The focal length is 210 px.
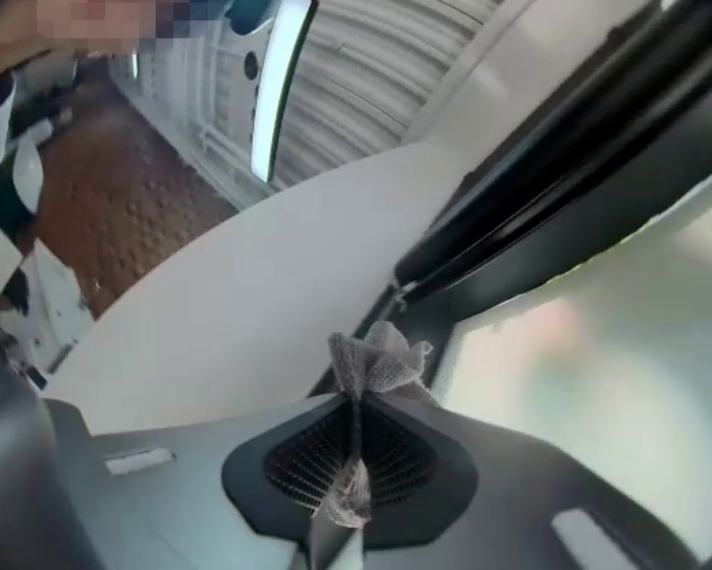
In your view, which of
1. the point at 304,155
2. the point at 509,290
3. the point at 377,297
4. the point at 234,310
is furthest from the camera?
the point at 304,155

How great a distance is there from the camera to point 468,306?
0.239 metres

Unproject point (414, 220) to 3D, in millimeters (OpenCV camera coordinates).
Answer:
(159, -177, 541)

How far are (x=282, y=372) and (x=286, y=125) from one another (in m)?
2.140

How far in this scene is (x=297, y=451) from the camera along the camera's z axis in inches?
2.45

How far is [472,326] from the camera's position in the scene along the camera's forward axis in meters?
0.232

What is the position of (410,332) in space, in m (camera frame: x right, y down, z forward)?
(0.065, 0.056, 0.235)

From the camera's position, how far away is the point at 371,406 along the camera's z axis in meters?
0.087

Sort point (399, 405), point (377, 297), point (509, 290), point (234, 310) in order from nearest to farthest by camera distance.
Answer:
point (399, 405), point (509, 290), point (234, 310), point (377, 297)

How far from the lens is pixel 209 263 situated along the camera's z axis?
0.972ft

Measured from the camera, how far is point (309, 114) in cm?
143.2

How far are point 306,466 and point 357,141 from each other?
1.799 meters

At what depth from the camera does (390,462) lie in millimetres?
73

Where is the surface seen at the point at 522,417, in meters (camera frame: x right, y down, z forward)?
(0.114, 0.089, 0.101)

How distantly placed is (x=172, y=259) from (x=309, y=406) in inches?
13.69

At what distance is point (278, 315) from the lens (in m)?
0.301

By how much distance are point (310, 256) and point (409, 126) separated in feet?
3.854

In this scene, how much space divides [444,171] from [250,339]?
38.63 inches

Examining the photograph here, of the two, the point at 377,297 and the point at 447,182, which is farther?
the point at 447,182

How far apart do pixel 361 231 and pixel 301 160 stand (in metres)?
1.814

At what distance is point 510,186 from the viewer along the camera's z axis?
0.491 ft

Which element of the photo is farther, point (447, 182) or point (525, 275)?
point (447, 182)

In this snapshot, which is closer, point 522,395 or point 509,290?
point 522,395
